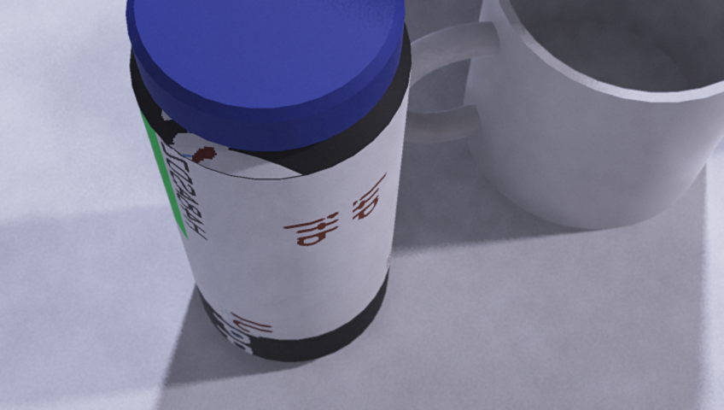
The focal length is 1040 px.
<question>depth from camera for point (189, 174)
[centimetres]</question>
<answer>approx. 22.2 centimetres</answer>
<question>Is the separation between the mug @ (578, 120) and the camera under 50 centimetres? Reply YES or NO.</question>
<answer>YES</answer>
<question>What depth does the camera see point (613, 90) at (centimetres)?</question>
<answer>approx. 27.9 centimetres</answer>
